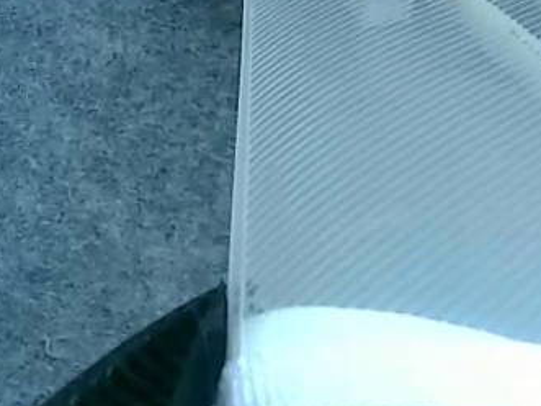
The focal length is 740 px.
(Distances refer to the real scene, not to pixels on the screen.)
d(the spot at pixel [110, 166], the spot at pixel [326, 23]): 8.8 cm
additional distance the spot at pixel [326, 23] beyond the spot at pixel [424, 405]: 13.0 cm
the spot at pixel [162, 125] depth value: 25.4 cm
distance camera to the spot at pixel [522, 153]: 20.3 cm
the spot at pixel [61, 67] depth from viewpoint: 25.3 cm
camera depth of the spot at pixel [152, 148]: 25.4 cm
